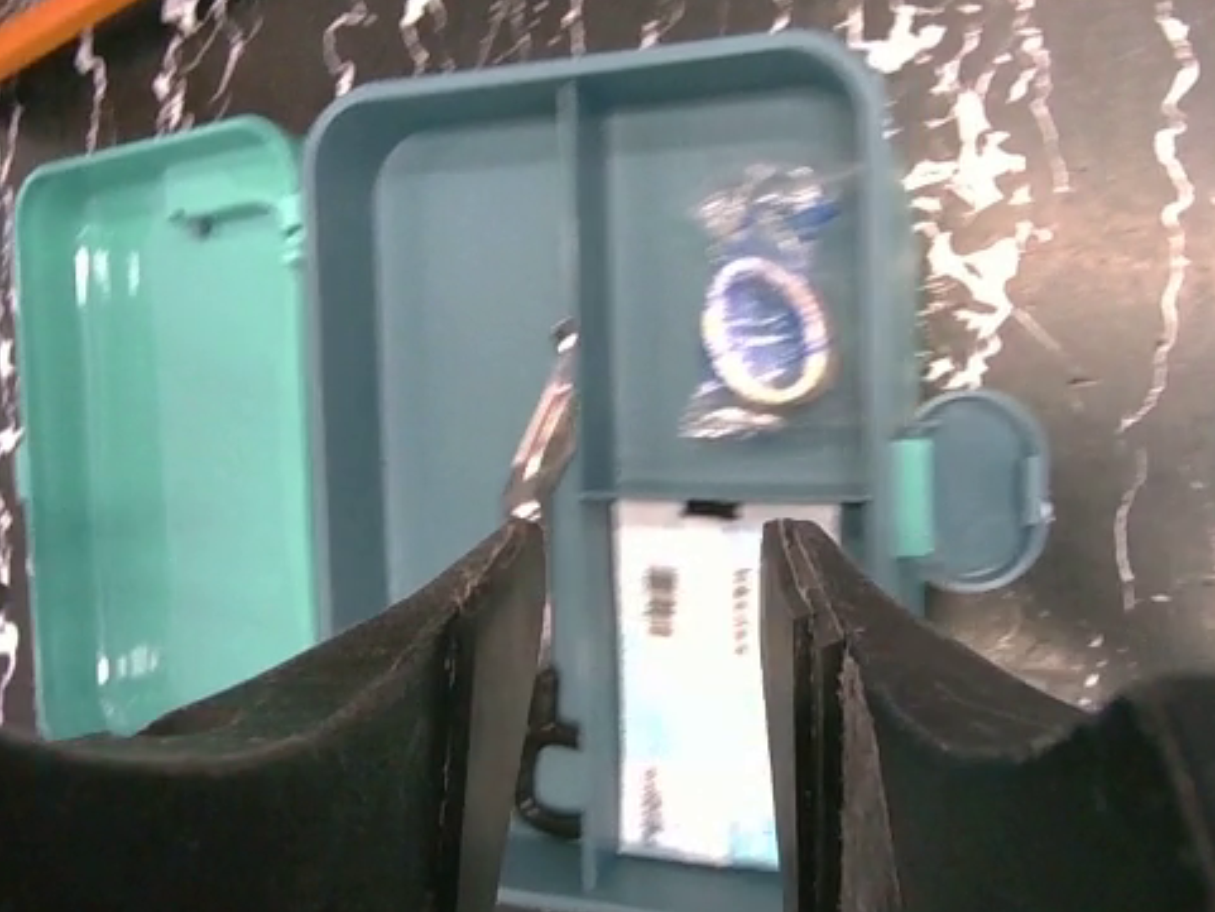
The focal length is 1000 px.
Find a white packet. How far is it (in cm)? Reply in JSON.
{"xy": [690, 696], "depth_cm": 26.2}
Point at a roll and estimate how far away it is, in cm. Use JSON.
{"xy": [766, 329], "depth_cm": 24.0}
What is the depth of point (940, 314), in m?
0.342
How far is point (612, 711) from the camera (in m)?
0.271
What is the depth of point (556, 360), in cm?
27.1
